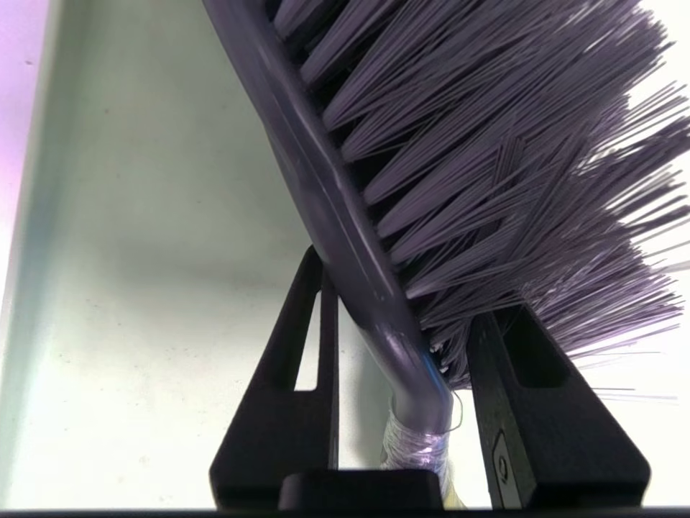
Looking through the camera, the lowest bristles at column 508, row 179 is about 12.3cm away.
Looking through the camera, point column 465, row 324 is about 13.0cm away.
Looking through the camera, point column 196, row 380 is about 14.6cm away.
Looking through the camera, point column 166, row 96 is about 12.4cm away.
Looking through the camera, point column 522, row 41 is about 12.0cm away.
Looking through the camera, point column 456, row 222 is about 12.7cm away.
